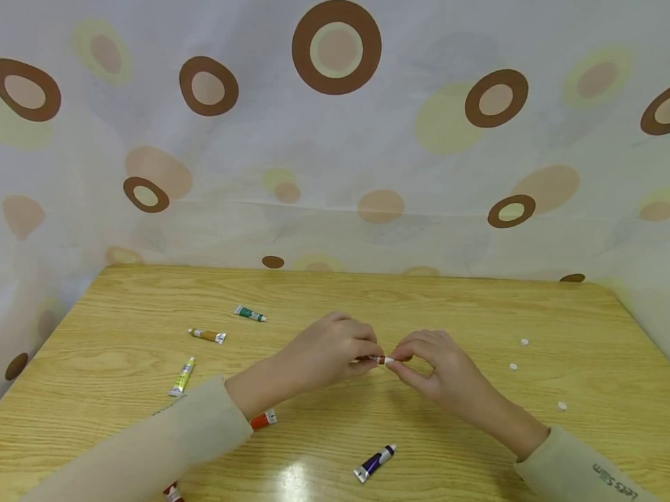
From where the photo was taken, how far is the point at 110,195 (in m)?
0.536

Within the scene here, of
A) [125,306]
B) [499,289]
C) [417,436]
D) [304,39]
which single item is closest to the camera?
[304,39]

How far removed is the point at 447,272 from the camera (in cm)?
67.8

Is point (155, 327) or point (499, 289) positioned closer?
point (155, 327)

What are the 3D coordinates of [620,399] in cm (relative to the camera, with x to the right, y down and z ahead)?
(40.3, 23.4, 50.6)

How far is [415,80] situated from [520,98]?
0.135 meters

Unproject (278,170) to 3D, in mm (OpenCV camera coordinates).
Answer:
(-85, -134, 513)

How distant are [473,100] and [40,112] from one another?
1.751ft

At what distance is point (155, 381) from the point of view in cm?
49.7

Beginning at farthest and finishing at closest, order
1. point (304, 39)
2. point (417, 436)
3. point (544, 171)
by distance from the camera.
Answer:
1. point (544, 171)
2. point (417, 436)
3. point (304, 39)

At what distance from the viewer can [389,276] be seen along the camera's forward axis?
2.239 feet

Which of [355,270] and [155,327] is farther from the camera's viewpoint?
[355,270]

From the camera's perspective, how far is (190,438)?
0.306 metres

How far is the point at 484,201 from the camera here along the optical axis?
0.552 metres

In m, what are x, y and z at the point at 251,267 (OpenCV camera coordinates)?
(-0.168, 0.037, 0.684)

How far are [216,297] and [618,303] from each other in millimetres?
736

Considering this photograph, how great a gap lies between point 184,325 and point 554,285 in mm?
691

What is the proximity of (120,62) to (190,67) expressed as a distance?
0.084 metres

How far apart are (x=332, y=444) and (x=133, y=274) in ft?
1.631

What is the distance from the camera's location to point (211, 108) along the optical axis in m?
0.434

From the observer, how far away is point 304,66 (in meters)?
0.408

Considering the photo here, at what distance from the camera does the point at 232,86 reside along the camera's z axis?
41.7cm

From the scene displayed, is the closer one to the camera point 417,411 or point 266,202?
point 417,411
